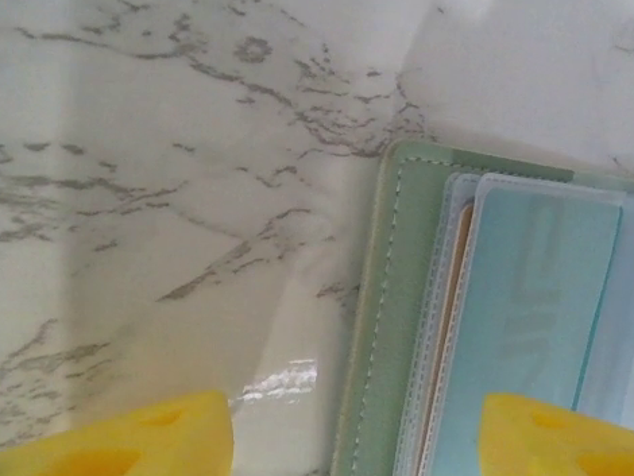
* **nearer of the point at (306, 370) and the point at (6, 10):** the point at (6, 10)
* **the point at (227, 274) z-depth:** 8.9 centimeters
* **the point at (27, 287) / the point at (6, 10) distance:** 3.6 centimeters
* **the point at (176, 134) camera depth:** 8.1 centimeters
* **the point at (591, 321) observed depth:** 13.9 centimeters
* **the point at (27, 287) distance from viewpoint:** 7.5 centimeters
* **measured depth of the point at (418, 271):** 10.7 centimeters
